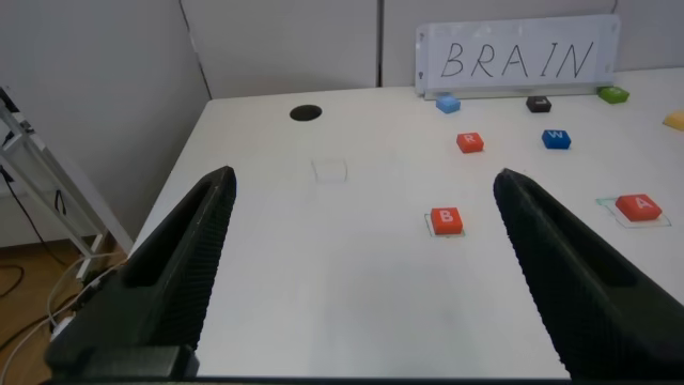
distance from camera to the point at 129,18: 54 centimetres
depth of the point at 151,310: 7 centimetres
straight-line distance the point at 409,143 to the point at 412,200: 13 centimetres
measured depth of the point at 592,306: 7 centimetres
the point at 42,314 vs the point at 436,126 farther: the point at 42,314
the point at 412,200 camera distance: 44 centimetres
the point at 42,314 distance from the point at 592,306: 155 centimetres
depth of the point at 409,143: 54 centimetres
